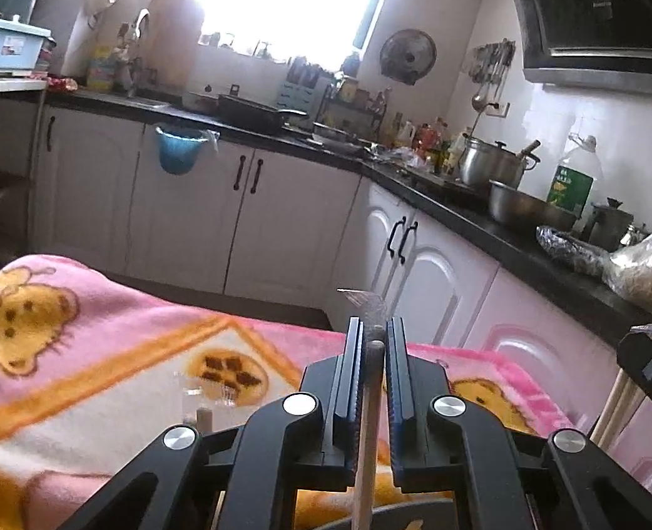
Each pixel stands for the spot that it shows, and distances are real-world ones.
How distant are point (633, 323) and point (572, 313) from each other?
0.119m

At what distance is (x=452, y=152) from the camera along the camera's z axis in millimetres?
1608

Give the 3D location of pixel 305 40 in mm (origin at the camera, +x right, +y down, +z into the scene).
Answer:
(-134, -1116, 1709)

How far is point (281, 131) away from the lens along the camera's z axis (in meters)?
1.463

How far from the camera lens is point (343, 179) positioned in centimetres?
140.6

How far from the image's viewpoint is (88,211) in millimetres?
1217

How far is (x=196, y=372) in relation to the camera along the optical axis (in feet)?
1.269

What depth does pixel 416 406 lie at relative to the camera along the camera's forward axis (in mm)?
78

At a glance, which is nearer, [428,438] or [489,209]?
[428,438]

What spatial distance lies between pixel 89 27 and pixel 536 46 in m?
1.922

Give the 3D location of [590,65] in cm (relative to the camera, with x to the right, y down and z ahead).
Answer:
(86.8, -66.3, 93.5)

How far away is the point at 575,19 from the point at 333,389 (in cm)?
144.0

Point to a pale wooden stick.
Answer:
(365, 498)

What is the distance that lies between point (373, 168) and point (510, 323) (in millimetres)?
817

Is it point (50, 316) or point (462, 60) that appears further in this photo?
point (462, 60)

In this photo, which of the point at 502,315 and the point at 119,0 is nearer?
the point at 502,315

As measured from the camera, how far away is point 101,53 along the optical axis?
134.6 centimetres

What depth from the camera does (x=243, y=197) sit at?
134.5 centimetres
